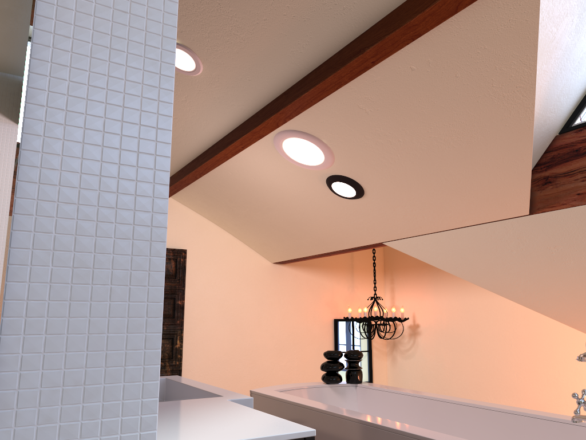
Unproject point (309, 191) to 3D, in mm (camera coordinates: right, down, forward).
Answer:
(103, -308, 3218)

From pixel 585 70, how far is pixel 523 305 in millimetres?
1267

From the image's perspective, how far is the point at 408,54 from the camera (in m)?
1.95

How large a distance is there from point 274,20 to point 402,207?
1.31 meters

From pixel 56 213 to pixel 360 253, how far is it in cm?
476

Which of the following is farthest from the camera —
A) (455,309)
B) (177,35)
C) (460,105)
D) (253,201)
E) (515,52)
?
(455,309)

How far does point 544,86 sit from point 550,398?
8.33 ft

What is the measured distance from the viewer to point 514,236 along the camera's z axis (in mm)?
2607

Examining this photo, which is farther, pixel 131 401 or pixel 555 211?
pixel 555 211

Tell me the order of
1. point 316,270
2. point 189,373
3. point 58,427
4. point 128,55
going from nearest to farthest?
point 58,427, point 128,55, point 189,373, point 316,270

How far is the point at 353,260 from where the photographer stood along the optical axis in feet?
16.9

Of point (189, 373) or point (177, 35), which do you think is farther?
point (189, 373)

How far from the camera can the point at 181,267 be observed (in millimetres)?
4137

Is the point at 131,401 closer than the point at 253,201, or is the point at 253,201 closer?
the point at 131,401

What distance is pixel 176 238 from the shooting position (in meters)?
4.22

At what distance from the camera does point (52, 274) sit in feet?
1.78

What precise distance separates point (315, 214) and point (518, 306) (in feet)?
6.00

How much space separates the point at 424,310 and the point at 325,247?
5.00ft

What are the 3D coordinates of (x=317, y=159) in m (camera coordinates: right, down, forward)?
(0.14, -0.45, 2.82)

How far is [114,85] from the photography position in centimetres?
61

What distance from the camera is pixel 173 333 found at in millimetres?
4034

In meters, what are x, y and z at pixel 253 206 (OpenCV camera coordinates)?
(-0.29, -0.25, 3.77)

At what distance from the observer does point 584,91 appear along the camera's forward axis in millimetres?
2296
